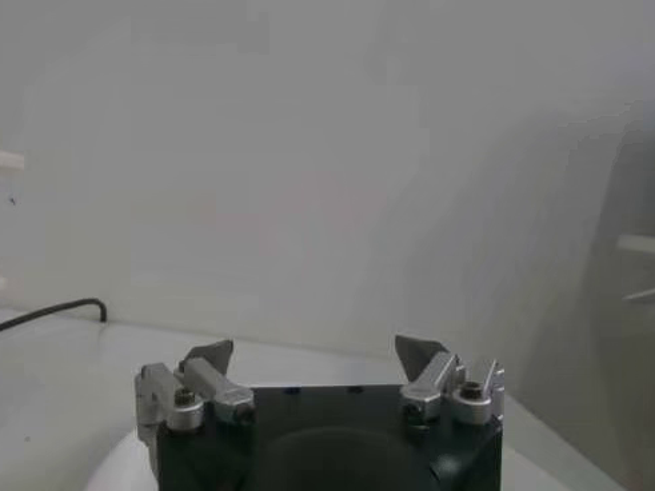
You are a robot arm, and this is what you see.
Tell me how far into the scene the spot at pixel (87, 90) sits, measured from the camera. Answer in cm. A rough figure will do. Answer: Around 50 centimeters
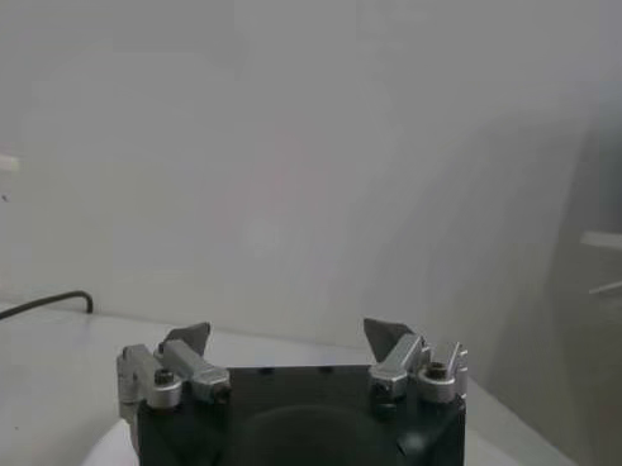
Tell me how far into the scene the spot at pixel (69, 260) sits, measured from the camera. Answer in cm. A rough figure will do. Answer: Around 52 centimeters
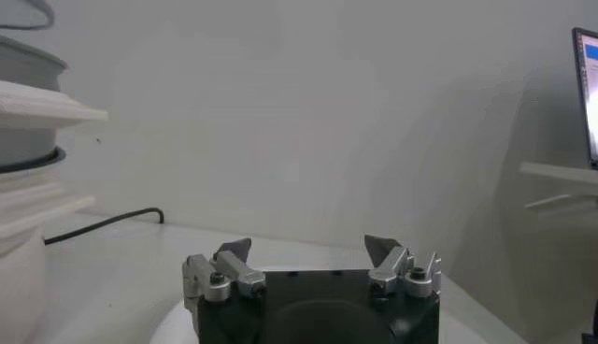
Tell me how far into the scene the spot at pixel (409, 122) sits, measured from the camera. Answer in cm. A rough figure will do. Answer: Around 59 centimeters
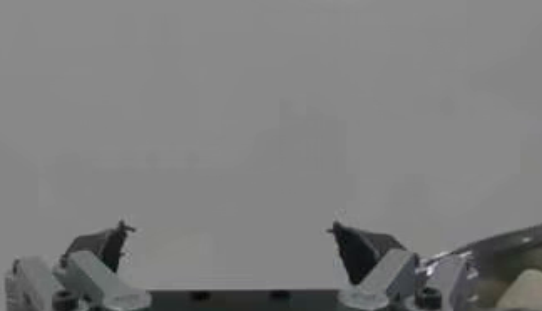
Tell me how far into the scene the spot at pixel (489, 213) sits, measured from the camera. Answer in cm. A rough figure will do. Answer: Around 73 centimeters
